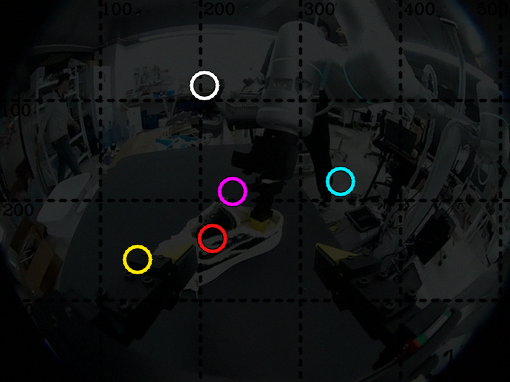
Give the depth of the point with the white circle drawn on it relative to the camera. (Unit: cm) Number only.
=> 374.0
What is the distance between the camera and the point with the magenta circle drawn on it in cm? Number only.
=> 45.4
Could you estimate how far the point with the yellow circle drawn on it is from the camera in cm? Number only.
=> 6.5
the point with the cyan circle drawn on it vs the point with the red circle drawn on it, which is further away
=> point with the cyan circle drawn on it
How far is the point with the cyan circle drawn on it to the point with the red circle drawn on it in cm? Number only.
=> 222.4
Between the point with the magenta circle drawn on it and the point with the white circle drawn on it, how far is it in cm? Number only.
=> 445.2
